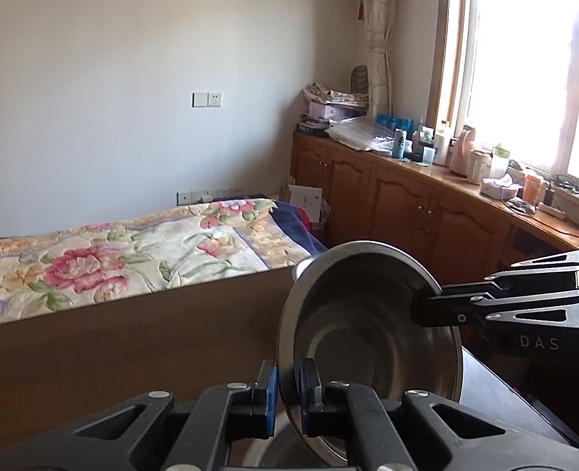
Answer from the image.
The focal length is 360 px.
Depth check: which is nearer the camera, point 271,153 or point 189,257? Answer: point 189,257
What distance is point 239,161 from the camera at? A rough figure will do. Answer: 2.3m
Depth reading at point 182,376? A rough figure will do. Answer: 0.3m
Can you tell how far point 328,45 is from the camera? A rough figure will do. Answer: 2.2m
